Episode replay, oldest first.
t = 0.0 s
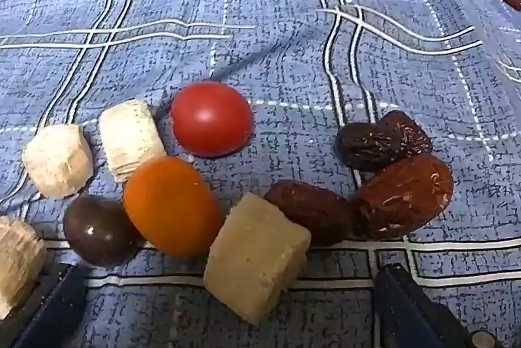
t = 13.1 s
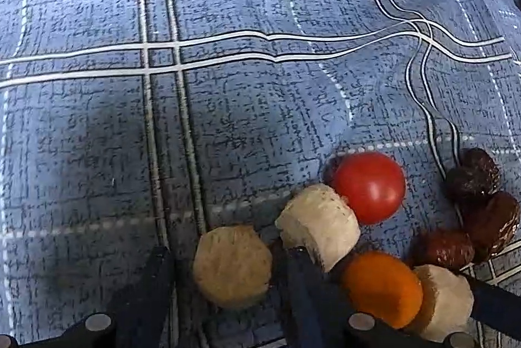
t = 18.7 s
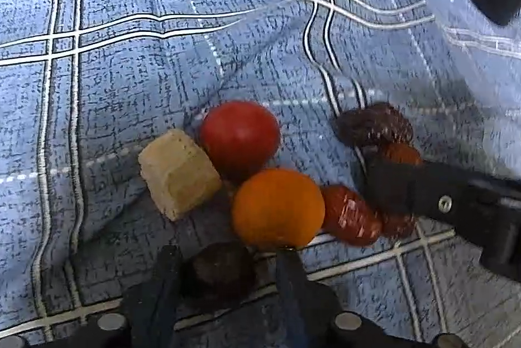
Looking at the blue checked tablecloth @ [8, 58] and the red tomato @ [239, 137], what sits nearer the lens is the red tomato.
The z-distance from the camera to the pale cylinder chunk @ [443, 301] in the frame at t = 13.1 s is 11 cm.
